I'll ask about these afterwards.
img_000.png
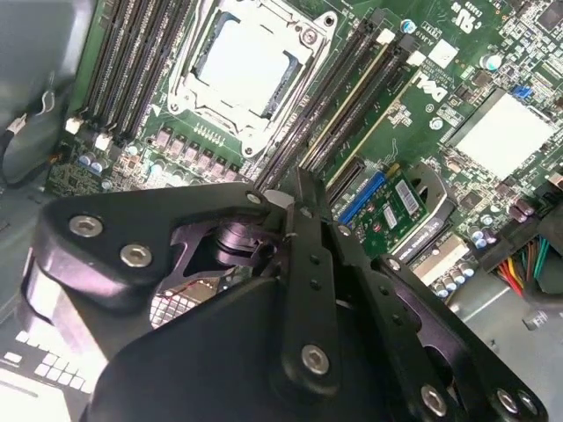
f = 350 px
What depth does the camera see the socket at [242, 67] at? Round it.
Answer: Around 21 cm
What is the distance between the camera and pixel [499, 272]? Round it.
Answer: Around 25 cm
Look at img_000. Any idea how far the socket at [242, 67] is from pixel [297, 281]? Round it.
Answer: Around 16 cm
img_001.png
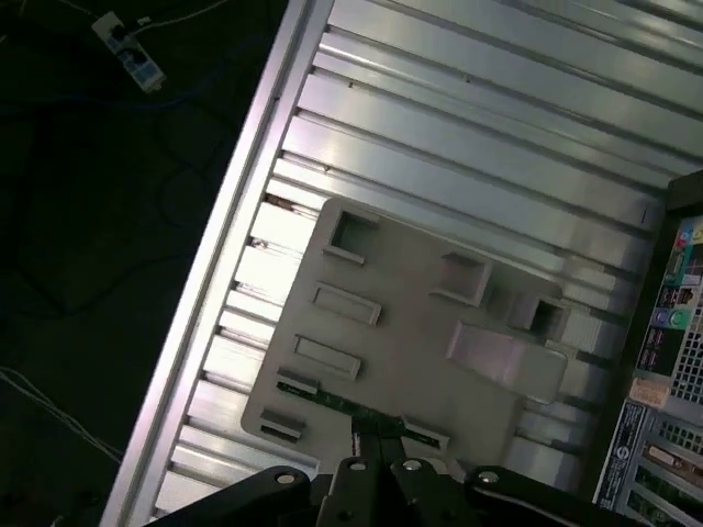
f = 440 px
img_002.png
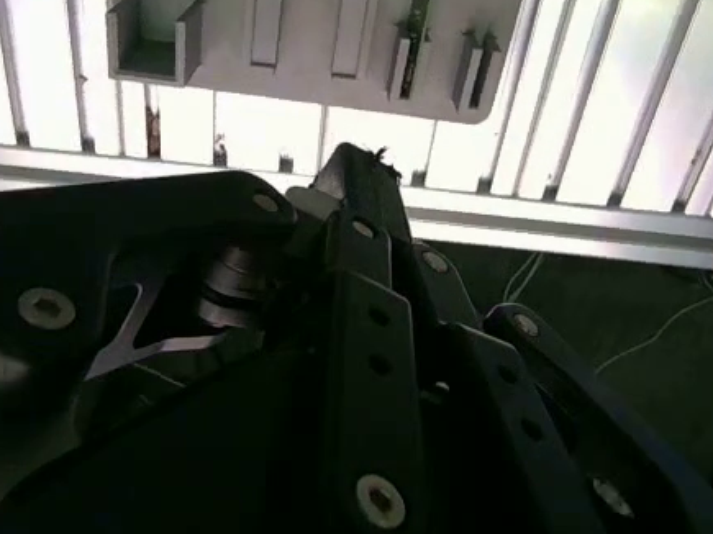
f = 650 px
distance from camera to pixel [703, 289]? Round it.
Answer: Around 148 cm
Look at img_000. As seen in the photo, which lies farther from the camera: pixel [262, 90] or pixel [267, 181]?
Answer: Pixel [267, 181]
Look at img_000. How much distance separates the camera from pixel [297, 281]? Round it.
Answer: Around 8 cm
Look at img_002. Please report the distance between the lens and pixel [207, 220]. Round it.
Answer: Around 10 cm
